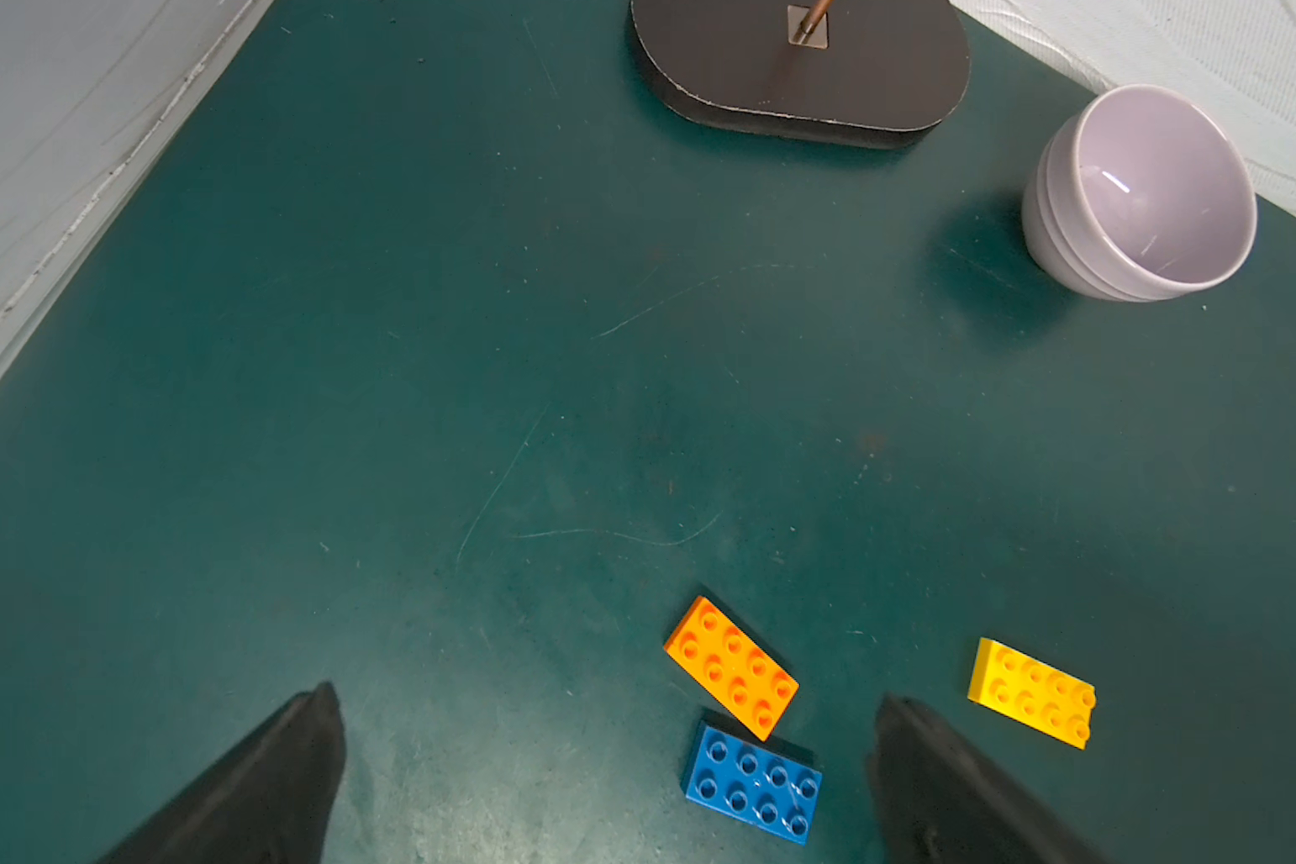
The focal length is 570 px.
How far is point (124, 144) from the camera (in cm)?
30.3
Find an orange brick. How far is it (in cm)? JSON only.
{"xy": [709, 646], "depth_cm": 28.9}
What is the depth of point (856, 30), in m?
0.367
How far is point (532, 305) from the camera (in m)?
0.313
